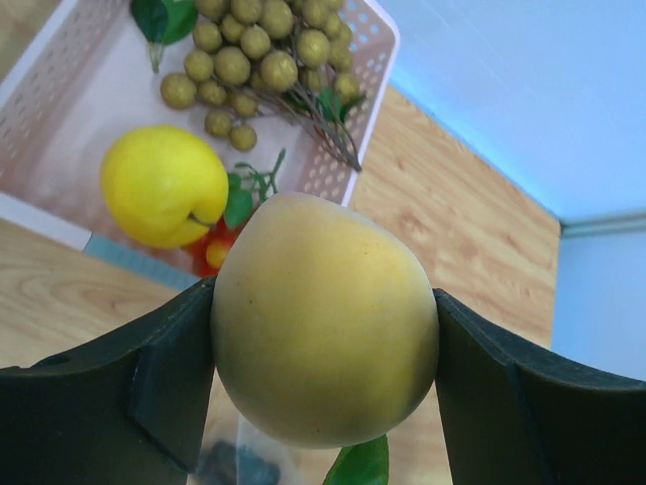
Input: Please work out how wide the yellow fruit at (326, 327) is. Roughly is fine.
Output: 7 cm
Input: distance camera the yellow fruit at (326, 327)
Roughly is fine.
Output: 10 cm
